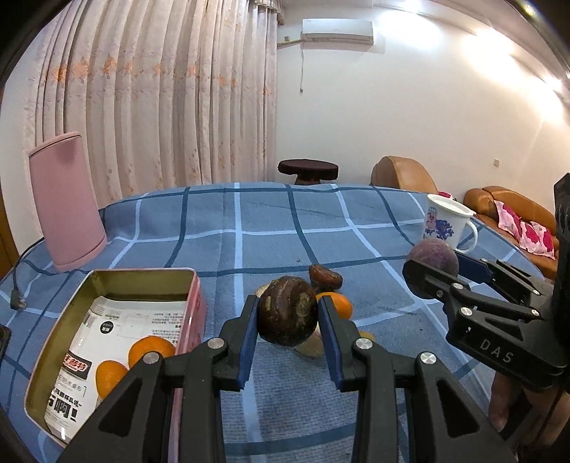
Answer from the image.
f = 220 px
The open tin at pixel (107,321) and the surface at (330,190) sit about 45.1 centimetres from each other.
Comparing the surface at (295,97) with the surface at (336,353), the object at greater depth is the surface at (295,97).
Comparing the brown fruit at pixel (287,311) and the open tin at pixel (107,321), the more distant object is the open tin.
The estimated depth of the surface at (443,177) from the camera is 213.0 centimetres.
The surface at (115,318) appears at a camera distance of 18.1 centimetres.
